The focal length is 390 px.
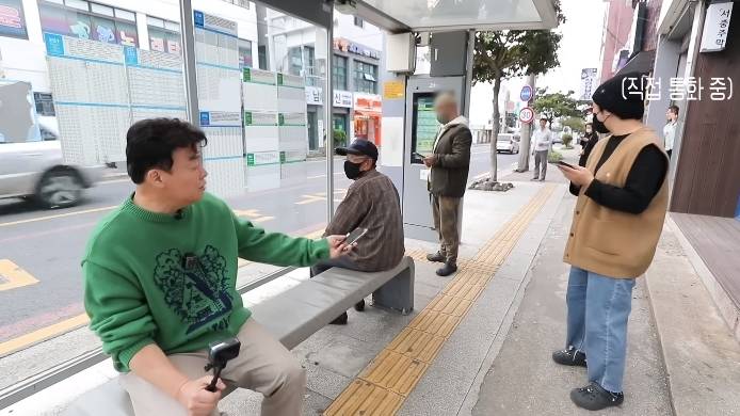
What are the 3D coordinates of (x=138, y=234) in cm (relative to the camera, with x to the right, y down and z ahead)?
(-81, 9, 138)

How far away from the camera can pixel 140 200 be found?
56.9 inches

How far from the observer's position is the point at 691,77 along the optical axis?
5.64 m

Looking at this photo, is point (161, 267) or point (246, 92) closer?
point (161, 267)

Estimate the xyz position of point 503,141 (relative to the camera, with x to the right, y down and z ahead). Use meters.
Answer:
(9.34, -4.65, 27.52)

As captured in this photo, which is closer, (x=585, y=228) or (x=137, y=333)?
(x=137, y=333)

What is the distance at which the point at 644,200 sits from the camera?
72.6 inches

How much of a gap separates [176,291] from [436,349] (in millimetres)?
1833

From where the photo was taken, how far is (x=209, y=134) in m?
2.79

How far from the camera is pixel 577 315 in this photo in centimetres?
249

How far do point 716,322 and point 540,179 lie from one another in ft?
29.4

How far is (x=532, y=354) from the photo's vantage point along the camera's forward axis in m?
2.69

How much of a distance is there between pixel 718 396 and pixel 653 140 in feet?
5.05

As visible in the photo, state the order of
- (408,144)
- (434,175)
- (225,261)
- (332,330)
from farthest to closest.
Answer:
(408,144), (434,175), (332,330), (225,261)

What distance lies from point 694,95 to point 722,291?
3.78 m

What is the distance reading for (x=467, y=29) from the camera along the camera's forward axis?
172 inches

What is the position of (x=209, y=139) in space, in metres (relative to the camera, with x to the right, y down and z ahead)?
(-1.14, -0.49, 2.80)

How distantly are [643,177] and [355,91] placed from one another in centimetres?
2414

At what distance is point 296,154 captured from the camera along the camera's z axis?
12.1 feet

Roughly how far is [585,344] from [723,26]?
544 cm

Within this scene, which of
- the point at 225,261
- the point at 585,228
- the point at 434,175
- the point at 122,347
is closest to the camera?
the point at 122,347

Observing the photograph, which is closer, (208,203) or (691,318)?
(208,203)

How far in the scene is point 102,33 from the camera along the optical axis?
7.25 ft
